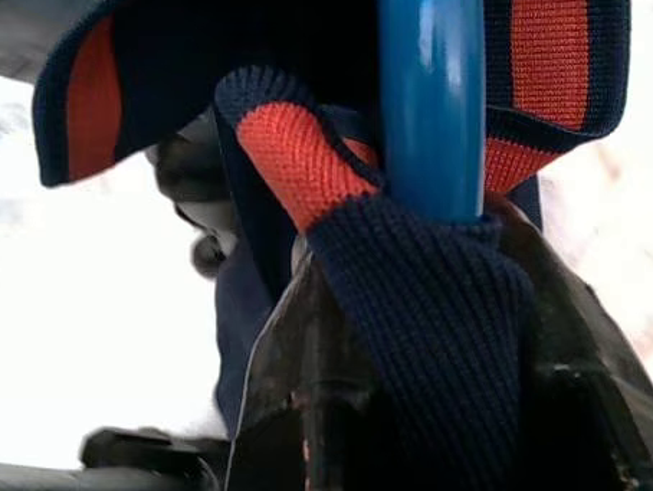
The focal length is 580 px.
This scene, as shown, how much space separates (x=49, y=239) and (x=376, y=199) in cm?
86.1

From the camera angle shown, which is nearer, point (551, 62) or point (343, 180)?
point (343, 180)

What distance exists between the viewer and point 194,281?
2.599 ft

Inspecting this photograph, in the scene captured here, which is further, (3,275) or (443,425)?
(3,275)

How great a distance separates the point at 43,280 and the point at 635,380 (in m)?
0.866

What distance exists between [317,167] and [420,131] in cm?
1.2

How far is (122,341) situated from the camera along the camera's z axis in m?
0.780

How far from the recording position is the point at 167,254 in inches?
31.75

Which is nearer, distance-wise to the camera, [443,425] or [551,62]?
[443,425]

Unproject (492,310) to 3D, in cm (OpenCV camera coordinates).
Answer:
(1.6, 0.6, 5.6)

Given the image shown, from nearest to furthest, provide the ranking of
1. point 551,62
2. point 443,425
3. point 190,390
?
1. point 443,425
2. point 551,62
3. point 190,390

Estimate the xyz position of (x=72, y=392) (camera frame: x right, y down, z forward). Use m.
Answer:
(-0.327, 0.189, 0.769)

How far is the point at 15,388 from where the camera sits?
779 mm

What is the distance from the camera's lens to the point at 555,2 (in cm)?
8.5

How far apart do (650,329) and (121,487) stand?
69.5 cm

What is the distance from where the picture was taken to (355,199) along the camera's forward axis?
0.199 ft

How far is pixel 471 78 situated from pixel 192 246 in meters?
0.751

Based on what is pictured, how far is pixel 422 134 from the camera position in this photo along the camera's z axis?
2.48 inches

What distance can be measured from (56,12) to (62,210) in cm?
65.7

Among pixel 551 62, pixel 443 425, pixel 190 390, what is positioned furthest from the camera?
pixel 190 390

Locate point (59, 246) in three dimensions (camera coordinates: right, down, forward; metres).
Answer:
(-0.367, 0.002, 0.826)

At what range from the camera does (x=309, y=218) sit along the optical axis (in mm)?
62

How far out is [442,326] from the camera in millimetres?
56
